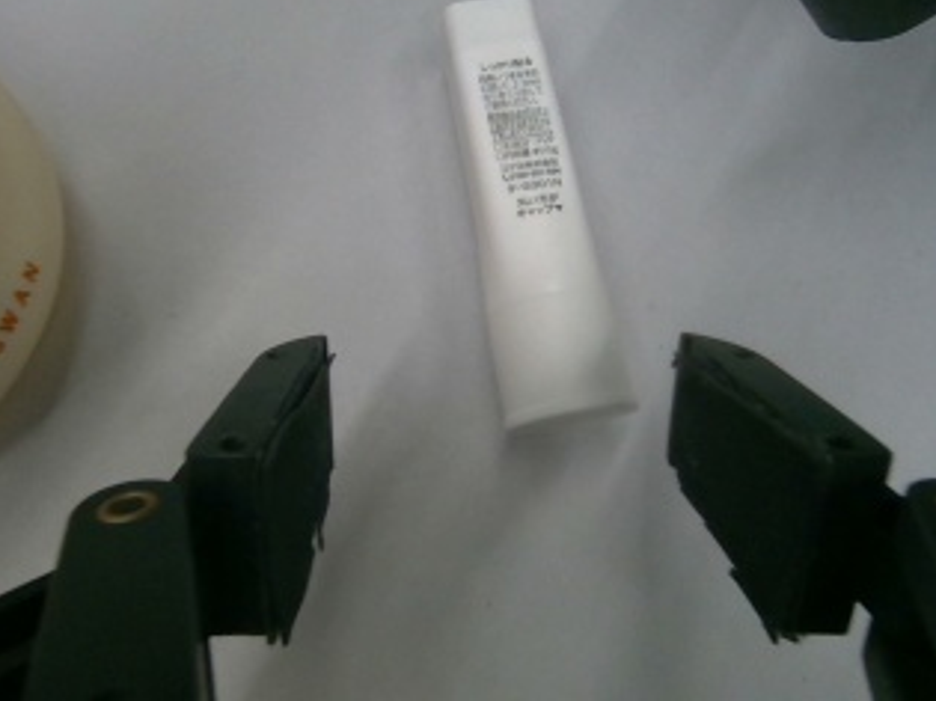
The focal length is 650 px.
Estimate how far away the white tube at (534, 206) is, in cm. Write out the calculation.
Physical span: about 2.0 cm
Edge pixels: (474, 218), (579, 198)
Span in pixels = sqrt((579 - 474)^2 + (218 - 198)^2) = 107 px
Depth = focal length * physical span / span in pixels = 650 * 2.0 / 107 = 12.1 cm
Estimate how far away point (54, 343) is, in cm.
13.5
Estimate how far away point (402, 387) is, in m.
0.133
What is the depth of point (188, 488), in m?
0.068
